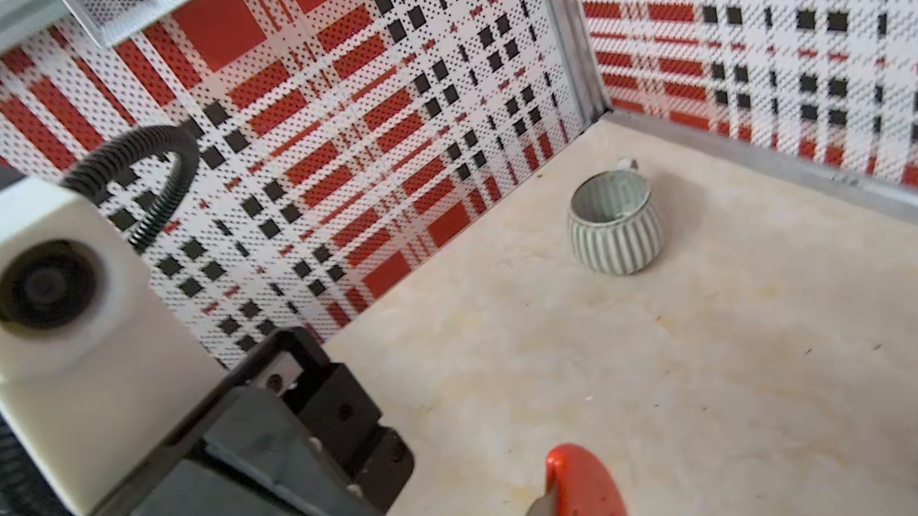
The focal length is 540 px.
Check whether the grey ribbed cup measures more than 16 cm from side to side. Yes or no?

no

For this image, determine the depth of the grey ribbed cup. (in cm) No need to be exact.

roughly 55 cm

